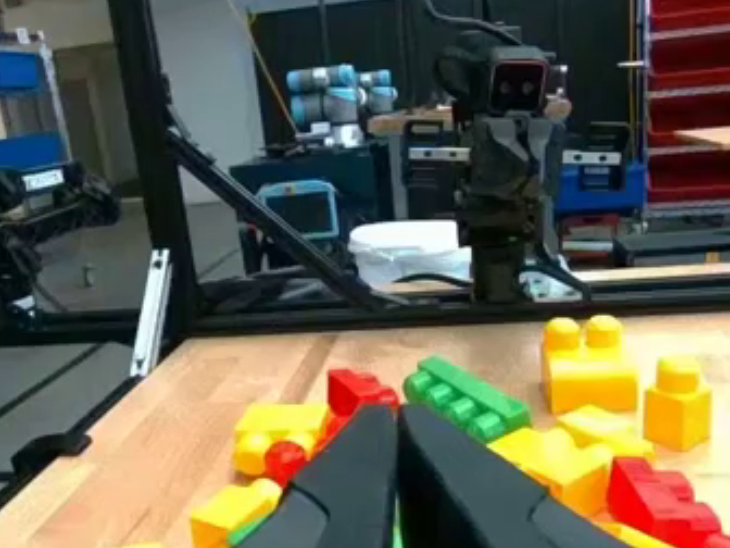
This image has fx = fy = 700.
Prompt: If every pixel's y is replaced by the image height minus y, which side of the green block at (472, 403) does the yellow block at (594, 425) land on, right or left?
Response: right

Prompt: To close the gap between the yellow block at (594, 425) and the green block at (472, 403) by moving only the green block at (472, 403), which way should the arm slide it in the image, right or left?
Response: right

